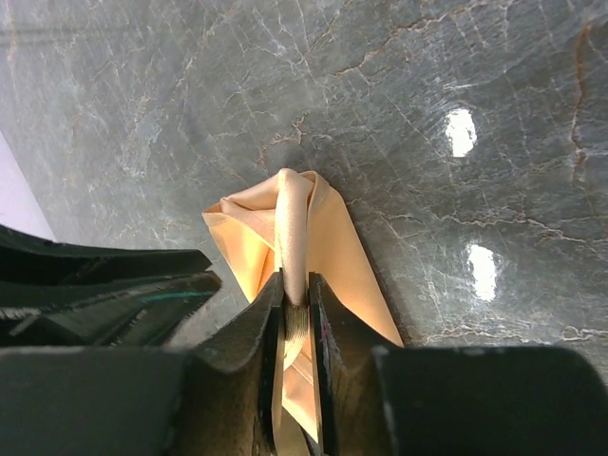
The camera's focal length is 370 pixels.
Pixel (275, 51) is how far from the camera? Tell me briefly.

The estimated depth of pixel (275, 51) from the camera is 6.5 in.

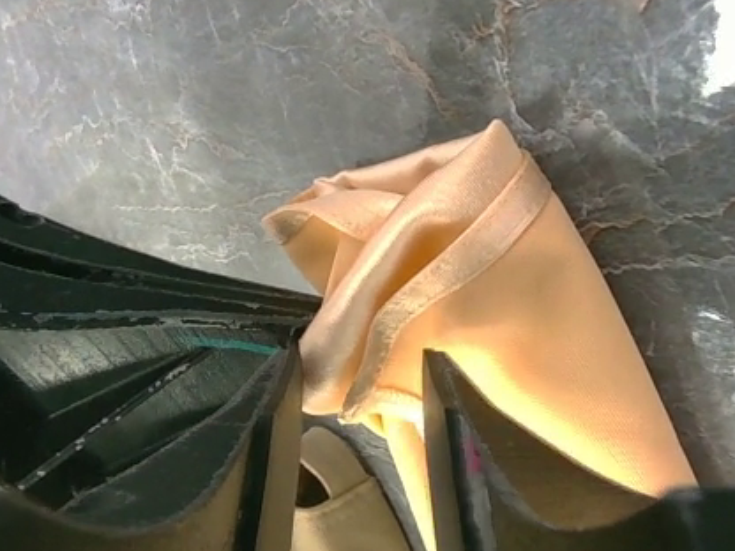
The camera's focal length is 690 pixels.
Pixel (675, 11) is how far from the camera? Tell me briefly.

The estimated depth of pixel (675, 11) from the camera is 4.4 in.

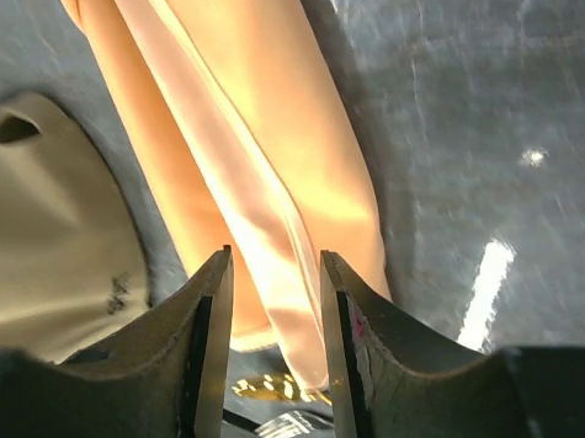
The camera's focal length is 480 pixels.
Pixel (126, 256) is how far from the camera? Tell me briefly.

The estimated depth of pixel (126, 256) from the camera is 10.8 in.

